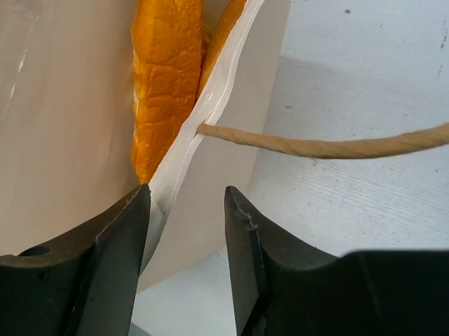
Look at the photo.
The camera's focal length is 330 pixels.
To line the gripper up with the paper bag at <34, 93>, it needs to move 11.1 cm left.
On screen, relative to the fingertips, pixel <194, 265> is lower.
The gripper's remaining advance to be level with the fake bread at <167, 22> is 18.0 cm.
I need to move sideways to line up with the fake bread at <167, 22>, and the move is 2.2 cm left.
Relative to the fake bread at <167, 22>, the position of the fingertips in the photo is lower.
